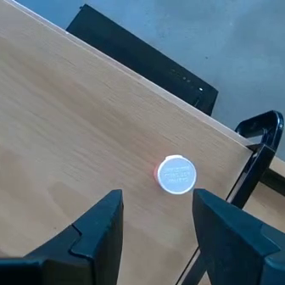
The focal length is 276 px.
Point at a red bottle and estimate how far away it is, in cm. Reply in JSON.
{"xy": [177, 176], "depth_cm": 18.8}
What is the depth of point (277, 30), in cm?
127.5
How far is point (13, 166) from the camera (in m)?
0.247
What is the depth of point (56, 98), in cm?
25.2
